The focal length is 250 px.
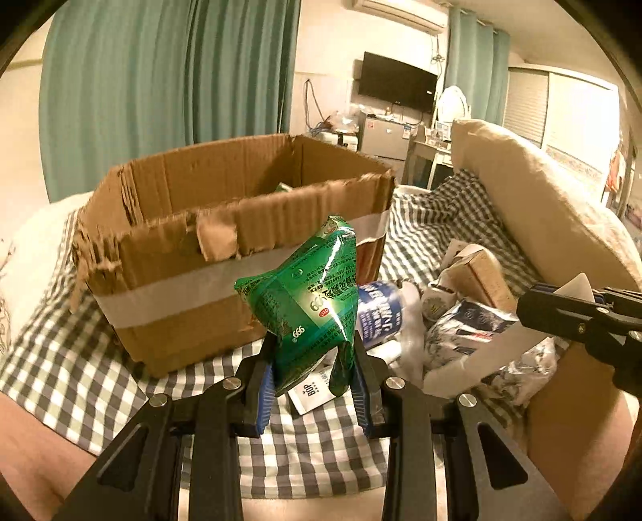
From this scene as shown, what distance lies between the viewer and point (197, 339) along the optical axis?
0.565 ft

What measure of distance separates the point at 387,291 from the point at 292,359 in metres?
0.155

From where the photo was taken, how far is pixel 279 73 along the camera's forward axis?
59.47 inches

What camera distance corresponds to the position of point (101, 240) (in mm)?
95

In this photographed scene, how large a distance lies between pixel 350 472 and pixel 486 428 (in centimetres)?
13.7

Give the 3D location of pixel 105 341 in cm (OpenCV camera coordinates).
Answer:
(-16.9, 5.5, 14.4)

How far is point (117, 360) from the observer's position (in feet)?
0.473

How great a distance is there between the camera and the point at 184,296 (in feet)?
0.459

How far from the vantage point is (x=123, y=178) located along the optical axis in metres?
0.224

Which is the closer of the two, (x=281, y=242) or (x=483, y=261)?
(x=281, y=242)

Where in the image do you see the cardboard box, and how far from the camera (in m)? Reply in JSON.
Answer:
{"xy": [225, 256], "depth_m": 0.130}

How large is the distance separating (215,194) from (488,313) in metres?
0.373

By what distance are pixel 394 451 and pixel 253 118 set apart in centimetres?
222.0

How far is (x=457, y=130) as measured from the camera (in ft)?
1.570

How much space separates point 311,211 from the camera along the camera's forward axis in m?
0.156

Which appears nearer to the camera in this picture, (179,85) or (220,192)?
(220,192)

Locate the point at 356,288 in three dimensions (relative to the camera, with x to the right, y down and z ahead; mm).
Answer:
(19, 6, 107)

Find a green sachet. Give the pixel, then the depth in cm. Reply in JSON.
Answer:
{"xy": [309, 296], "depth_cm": 9.4}

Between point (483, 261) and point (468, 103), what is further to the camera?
point (468, 103)
